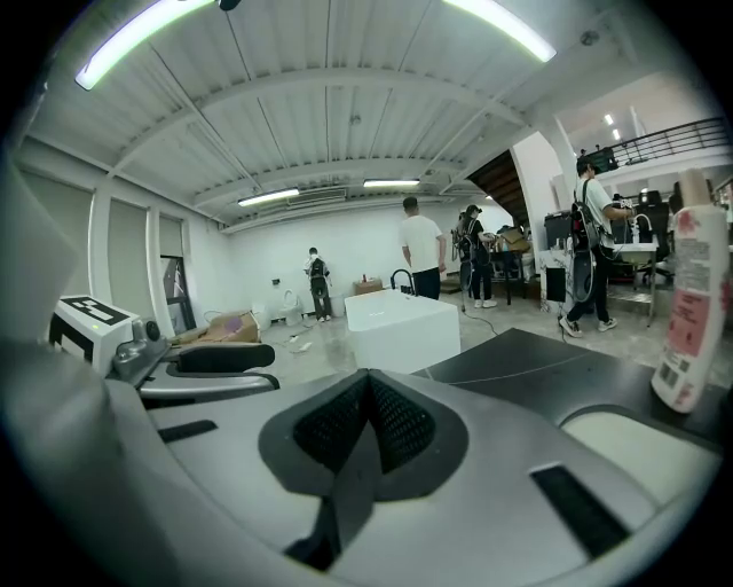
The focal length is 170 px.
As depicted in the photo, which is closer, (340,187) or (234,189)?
(234,189)

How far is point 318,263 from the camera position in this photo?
3519 mm

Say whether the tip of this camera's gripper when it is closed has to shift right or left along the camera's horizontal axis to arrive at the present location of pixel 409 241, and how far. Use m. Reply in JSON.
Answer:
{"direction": "right", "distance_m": 0.484}

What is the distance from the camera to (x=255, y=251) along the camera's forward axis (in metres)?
4.091

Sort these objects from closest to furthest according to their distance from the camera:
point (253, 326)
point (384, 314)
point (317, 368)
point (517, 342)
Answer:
point (517, 342)
point (384, 314)
point (317, 368)
point (253, 326)

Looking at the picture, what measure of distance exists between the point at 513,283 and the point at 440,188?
10.431 feet

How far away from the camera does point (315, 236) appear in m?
4.330

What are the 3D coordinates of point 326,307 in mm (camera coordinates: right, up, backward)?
(-923, -434, -3767)

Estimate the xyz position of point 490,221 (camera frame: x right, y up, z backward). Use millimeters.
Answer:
(3755, 2043, -4507)

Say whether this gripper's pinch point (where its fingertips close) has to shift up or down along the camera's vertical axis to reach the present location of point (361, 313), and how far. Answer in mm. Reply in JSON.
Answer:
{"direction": "down", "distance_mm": 166}

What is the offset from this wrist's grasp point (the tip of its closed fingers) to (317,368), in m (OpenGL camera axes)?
(-0.582, -0.879, -1.757)

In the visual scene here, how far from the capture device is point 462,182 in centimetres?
394.3

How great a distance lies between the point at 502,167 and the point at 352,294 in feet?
15.435

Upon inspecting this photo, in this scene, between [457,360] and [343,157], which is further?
[343,157]

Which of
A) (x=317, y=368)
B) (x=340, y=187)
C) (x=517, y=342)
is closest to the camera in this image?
(x=517, y=342)

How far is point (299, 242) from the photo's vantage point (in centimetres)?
427.2

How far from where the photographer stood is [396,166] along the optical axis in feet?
9.801

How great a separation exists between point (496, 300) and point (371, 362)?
291.7 centimetres

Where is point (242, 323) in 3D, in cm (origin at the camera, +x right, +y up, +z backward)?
(-186.9, -52.8, -221.1)

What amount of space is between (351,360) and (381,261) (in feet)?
10.531

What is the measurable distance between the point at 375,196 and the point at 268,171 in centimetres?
282.7

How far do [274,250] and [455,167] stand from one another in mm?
4809

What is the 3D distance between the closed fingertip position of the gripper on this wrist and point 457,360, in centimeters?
27.3

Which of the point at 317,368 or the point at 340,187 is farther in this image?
the point at 340,187

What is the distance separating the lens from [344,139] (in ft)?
7.260

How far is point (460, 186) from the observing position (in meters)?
4.141

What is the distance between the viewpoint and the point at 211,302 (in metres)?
3.015
